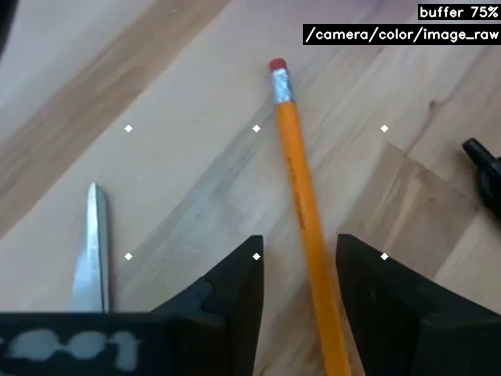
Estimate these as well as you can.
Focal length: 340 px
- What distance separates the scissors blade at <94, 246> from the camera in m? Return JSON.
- {"result_m": 0.120}
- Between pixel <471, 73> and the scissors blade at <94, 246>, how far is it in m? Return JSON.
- {"result_m": 0.154}
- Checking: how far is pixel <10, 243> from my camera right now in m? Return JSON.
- {"result_m": 0.125}
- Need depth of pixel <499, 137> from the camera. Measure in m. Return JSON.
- {"result_m": 0.118}
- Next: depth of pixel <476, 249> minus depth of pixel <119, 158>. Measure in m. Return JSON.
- {"result_m": -0.021}
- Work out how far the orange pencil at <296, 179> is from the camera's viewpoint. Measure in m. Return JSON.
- {"result_m": 0.118}
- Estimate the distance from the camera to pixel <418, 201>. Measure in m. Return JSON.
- {"result_m": 0.115}
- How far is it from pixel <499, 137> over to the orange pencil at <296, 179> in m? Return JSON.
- {"result_m": 0.077}
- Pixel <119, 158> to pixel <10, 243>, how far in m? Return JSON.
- {"result_m": 0.048}
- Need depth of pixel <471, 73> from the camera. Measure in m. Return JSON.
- {"result_m": 0.126}
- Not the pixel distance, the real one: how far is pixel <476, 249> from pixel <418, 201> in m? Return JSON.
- {"result_m": 0.025}
